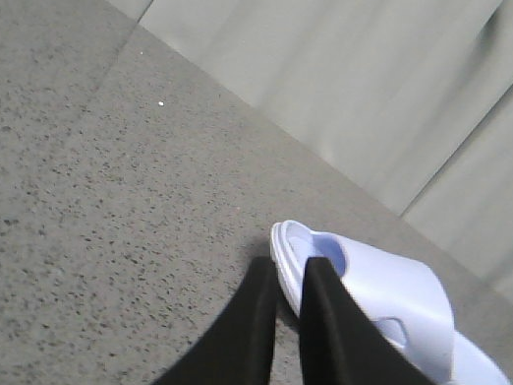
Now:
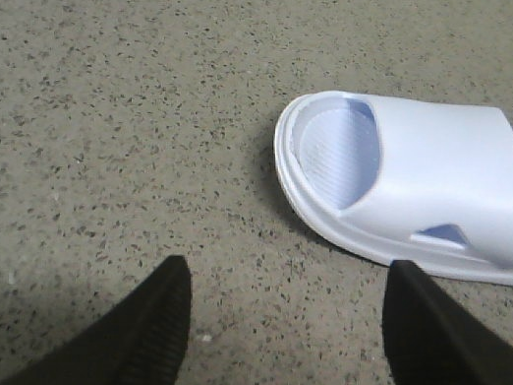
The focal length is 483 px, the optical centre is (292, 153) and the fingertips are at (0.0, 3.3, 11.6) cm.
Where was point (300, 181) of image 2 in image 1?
[292, 262]
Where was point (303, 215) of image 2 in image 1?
[290, 291]
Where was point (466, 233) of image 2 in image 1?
[406, 328]
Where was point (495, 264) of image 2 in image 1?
[426, 365]
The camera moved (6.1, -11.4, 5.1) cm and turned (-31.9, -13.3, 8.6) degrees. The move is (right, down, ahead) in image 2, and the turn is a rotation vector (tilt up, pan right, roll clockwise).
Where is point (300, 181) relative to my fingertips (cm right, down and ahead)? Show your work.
Match in image 1: (292, 262)
Lens distortion: small
With the camera's turn undone = (292, 262) rotated by (31.9, 13.3, -8.6) degrees = (407, -27)
Disparity in y = -27 - 181 = -208 px
Pixels from centre = -27 - 153 = -180 px
Depth = (focal length × move down - pixels from centre × move ahead) / disparity = (483 × (-11.4) - (-180) × 5.1) / (-208) = (-5506.2 - (-918)) / (-208) = -4588.2 / (-208) = 22.1 cm
Right of the camera = (x - centre x) × depth / focal length = (300 - 292) × 22.1 / 483 = 0.4 cm
Down from the camera = (y - centre y) × depth / focal length = (181 - 153) × 22.1 / 483 = 1.3 cm
From the fingertips = (right, down, depth) - fingertips = (0.4, 1.3, 22.1) - (0.0, 3.3, 11.6) = (0.4, -2.0, 10.5) cm
Would the fingertips close on that exact spot? no
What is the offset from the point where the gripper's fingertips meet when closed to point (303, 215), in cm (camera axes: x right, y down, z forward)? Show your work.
Match in image 1: (290, 291)
Lens distortion: small
With the camera's turn undone = (290, 291) rotated by (31.9, 13.3, -8.6) degrees = (407, 4)
Disparity in y = 4 - 215 = -211 px
Pixels from centre = 4 - 153 = -149 px
Depth = (focal length × move down - pixels from centre × move ahead) / disparity = (483 × (-11.4) - (-149) × 5.1) / (-211) = (-5506.2 - (-759.9)) / (-211) = -4746.3 / (-211) = 22.5 cm
Right of the camera = (x - centre x) × depth / focal length = (303 - 292) × 22.5 / 483 = 0.5 cm
Down from the camera = (y - centre y) × depth / focal length = (215 - 153) × 22.5 / 483 = 2.9 cm
From the fingertips = (right, down, depth) - fingertips = (0.5, 2.9, 22.5) - (0.0, 3.3, 11.6) = (0.5, -0.4, 10.9) cm
Would the fingertips close on that exact spot? no
